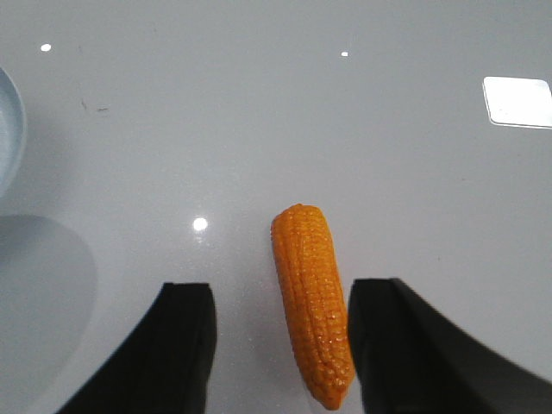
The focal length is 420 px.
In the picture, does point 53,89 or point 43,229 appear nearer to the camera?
point 43,229

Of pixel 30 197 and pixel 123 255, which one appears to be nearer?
pixel 123 255

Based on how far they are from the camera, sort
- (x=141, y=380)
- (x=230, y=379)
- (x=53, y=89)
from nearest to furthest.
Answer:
(x=141, y=380) < (x=230, y=379) < (x=53, y=89)

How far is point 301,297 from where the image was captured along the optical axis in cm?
27.7

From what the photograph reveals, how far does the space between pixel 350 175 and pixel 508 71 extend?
0.227 meters

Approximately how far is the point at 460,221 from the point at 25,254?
353 millimetres

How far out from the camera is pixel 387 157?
39.3cm

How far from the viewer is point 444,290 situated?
31.9cm

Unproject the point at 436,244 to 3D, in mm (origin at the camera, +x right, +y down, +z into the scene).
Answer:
(131, 38, 341)

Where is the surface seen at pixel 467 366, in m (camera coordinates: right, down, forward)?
(0.034, 0.030, 0.075)

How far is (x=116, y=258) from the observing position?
33.9cm

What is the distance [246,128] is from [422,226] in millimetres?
188

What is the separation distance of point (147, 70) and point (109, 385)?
1.451ft

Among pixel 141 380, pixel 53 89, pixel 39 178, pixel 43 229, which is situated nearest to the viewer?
pixel 141 380

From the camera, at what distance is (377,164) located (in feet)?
1.274

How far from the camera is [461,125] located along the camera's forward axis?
41.4 cm

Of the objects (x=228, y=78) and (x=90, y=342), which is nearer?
(x=90, y=342)

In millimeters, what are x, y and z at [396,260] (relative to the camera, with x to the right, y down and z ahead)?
(96, 49, 334)

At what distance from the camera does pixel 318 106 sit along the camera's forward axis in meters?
0.432

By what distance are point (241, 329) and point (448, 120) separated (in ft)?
0.923

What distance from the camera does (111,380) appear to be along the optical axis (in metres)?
0.077

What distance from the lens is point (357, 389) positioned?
0.920 feet

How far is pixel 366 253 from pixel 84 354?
21.9 cm
